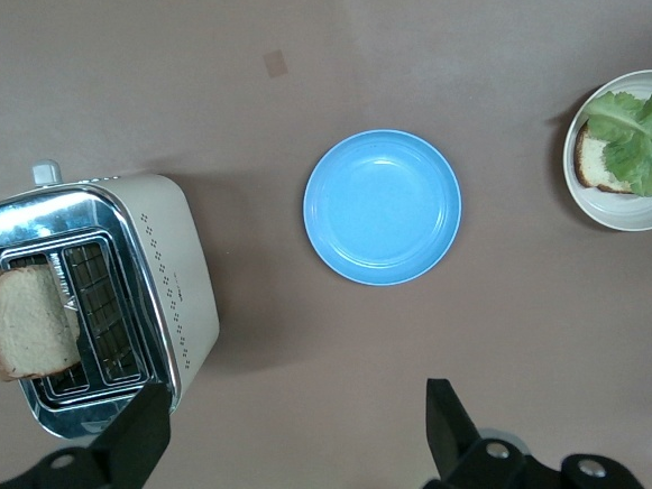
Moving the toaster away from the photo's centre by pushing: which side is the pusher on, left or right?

right

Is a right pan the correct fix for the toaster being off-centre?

no

